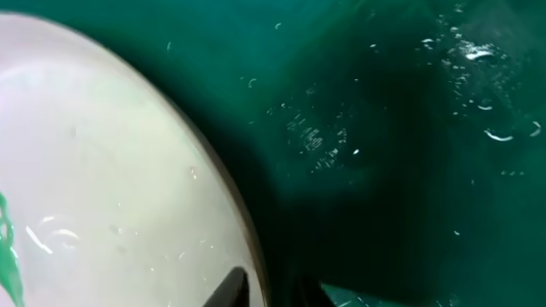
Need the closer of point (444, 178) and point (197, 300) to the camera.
Point (444, 178) is closest.
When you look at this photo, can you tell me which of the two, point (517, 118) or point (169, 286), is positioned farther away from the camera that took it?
Point (169, 286) is farther.
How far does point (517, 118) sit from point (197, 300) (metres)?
Around 0.108 m.
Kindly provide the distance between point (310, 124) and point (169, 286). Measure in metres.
Just about 0.074 m.
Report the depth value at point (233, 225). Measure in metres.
I'd estimate 0.102 m.
